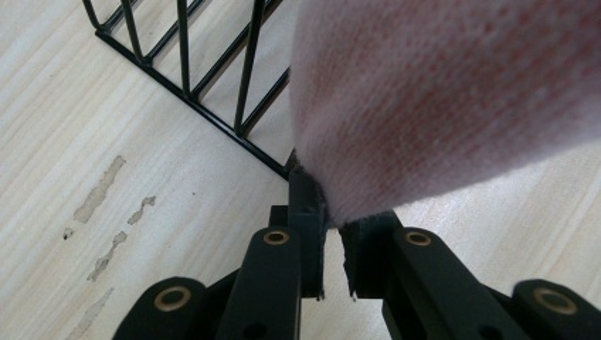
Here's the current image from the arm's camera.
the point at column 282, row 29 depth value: 169 mm
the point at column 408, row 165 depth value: 61 mm
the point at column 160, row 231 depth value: 157 mm
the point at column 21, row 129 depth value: 164 mm
